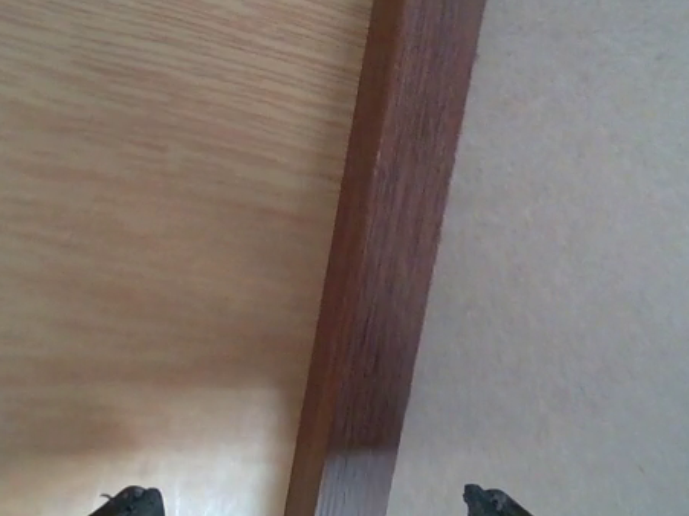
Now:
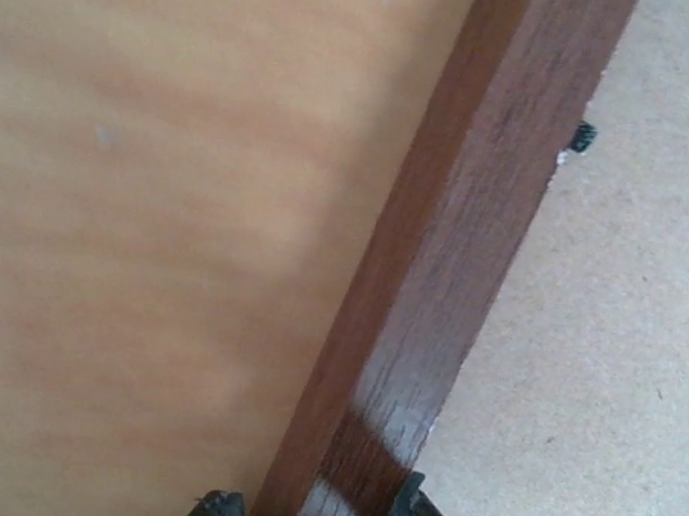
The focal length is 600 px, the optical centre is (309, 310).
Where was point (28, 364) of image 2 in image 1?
out of view
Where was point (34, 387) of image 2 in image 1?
out of view
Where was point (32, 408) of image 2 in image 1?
out of view
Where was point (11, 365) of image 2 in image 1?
out of view
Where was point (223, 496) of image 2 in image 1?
on the gripper
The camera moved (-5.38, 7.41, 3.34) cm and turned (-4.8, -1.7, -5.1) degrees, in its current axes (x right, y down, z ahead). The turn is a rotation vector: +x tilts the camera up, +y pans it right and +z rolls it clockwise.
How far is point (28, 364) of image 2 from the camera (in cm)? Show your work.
Match in image 1: out of view, so can't triangulate
Depth ~ 8.5 cm
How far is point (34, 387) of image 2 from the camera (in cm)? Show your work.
Match in image 1: out of view, so can't triangulate
Depth ~ 8.6 cm
